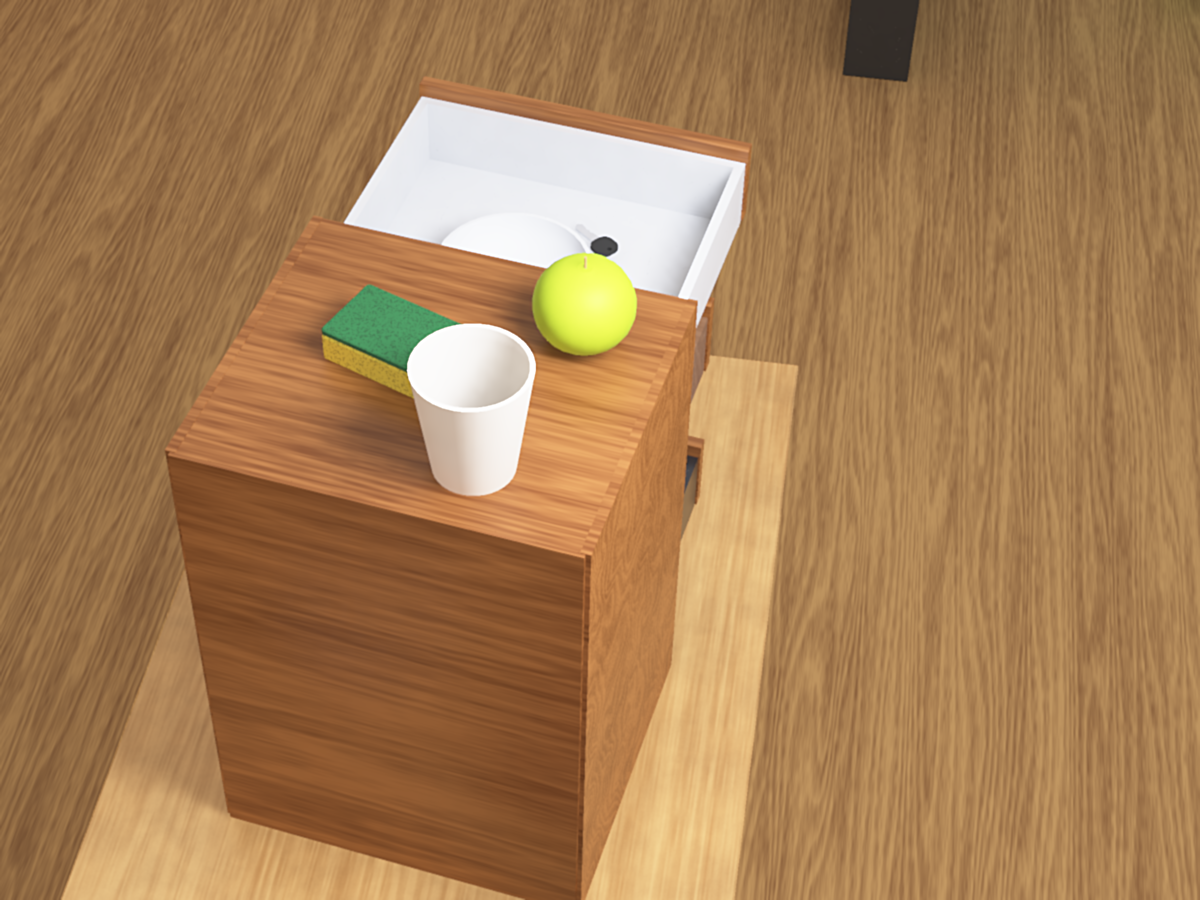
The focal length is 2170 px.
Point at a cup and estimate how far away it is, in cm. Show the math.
Pixel: (472, 382)
Edge pixels: (460, 325), (501, 487)
Apparent span = sqrt((501 - 460)^2 + (487 - 325)^2) = 167 px
Real span ≈ 12.0 cm
Depth = focal length * real span / apparent span = 2170 * 12.0 / 167 = 155.9 cm
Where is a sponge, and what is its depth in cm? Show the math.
Pixel: (380, 336)
Edge pixels: (368, 377), (404, 299)
Apparent span = sqrt((404 - 368)^2 + (377 - 299)^2) = 86 px
Real span ≈ 6.9 cm
Depth = focal length * real span / apparent span = 2170 * 6.9 / 86 = 174.1 cm
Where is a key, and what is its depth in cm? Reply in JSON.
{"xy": [598, 242], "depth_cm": 189.1}
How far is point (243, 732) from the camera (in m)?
1.811
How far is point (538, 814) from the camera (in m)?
1.763
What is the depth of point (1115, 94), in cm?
396.1
